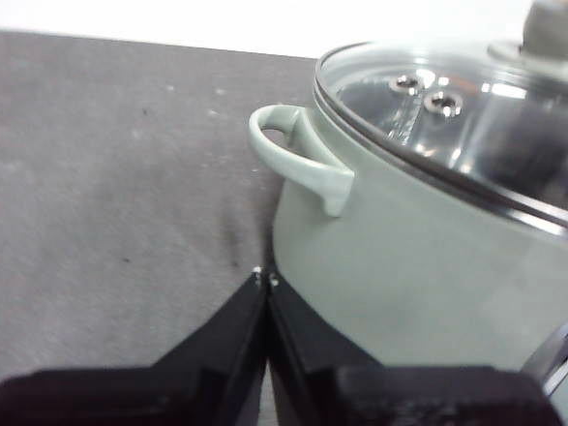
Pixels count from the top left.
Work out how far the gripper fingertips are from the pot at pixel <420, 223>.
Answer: About 7.9 centimeters
